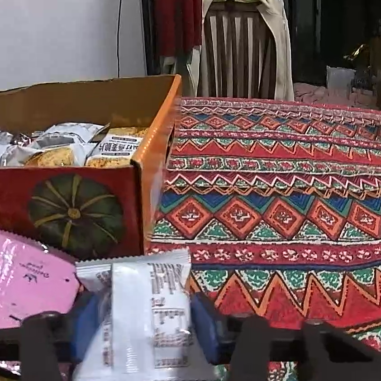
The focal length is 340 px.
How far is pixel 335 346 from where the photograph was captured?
0.08 m

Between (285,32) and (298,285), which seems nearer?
(298,285)

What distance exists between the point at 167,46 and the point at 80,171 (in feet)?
4.26

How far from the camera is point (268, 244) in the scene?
21.8cm

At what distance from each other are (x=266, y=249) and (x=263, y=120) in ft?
0.83

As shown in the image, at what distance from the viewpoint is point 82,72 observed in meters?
1.70

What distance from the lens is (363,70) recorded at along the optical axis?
123.57 inches

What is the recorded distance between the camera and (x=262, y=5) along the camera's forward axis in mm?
1265

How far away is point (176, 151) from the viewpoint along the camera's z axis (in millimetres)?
341

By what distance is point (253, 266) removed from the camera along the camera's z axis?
200mm

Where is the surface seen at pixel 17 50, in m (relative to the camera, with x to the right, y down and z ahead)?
(-0.818, -0.716, 1.391)

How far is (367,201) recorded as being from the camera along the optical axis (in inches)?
10.49

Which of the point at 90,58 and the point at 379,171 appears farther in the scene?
the point at 90,58

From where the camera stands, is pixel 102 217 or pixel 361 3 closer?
pixel 102 217

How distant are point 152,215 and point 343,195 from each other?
170 millimetres

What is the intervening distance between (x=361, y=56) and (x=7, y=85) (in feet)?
11.14

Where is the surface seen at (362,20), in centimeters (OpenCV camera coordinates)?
(186.7, -180.9, 288.5)
